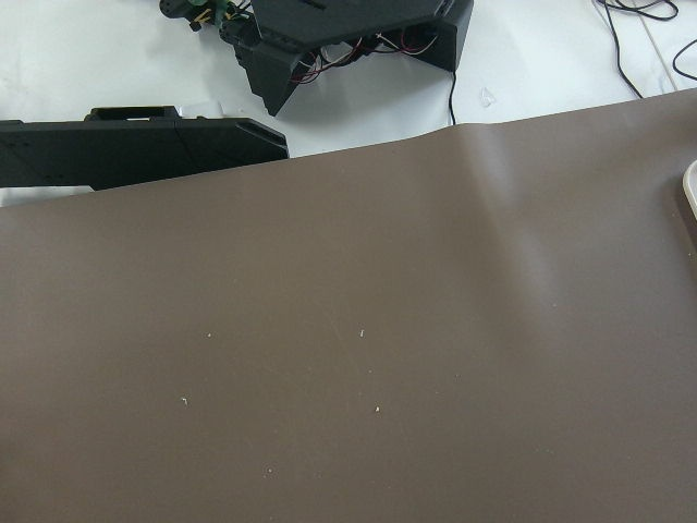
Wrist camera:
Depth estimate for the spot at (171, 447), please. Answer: Looks like 455 mm.
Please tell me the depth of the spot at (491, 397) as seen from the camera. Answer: Roughly 470 mm.
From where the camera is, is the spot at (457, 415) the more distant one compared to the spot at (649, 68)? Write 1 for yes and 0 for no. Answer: 0
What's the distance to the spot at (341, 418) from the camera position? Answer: Its depth is about 464 mm.
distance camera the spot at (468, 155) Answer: Estimated at 553 mm.
